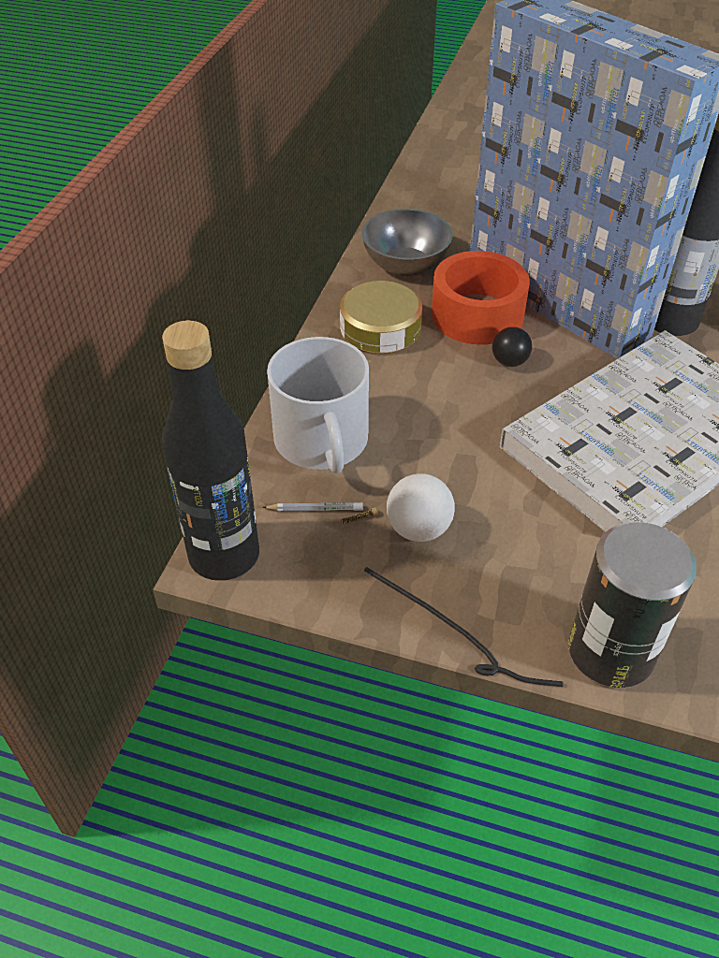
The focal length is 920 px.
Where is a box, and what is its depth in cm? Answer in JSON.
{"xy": [591, 162], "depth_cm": 84.2}
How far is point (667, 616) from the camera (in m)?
0.620
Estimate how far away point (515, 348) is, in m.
0.905
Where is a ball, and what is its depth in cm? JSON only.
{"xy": [512, 346], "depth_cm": 90.5}
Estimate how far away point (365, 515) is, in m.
0.796
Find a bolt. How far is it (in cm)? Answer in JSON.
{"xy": [360, 515], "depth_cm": 79.4}
